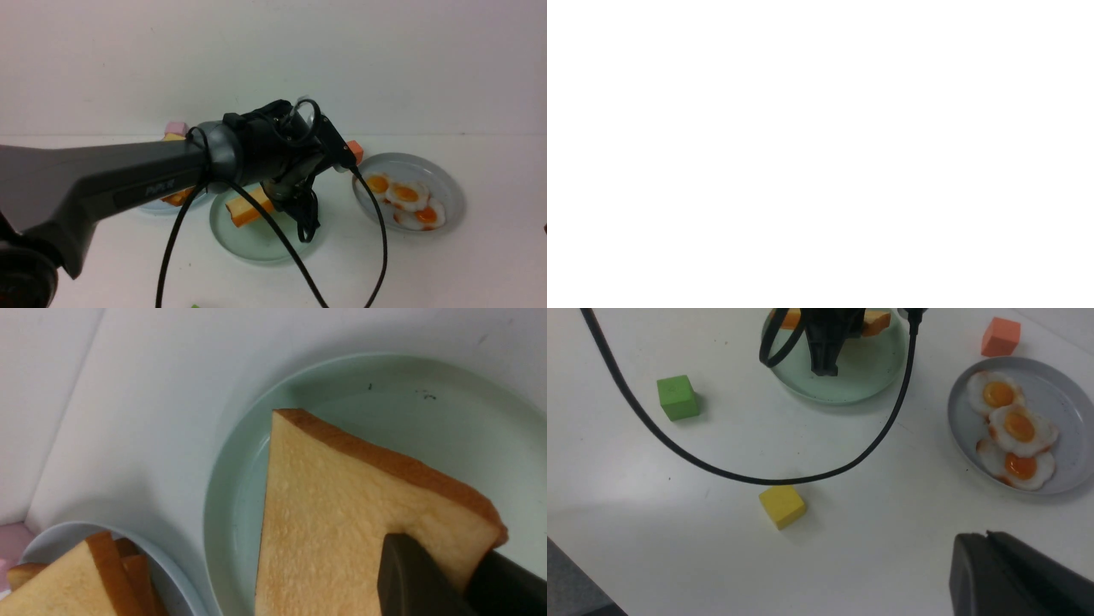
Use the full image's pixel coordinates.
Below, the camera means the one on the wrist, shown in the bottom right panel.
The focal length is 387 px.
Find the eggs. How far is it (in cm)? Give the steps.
Position in the image: (1017, 427)
Opposite edges: (988, 415), (1050, 446)
Apparent span = sqrt((1050 - 988)^2 + (446 - 415)^2) = 69 px
Physical span ≈ 8.0 cm
Distance = focal length * physical span / apparent span = 387 * 8.0 / 69 = 44.9 cm
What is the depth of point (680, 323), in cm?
51.6
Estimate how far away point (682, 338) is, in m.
0.507
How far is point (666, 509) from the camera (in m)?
0.420
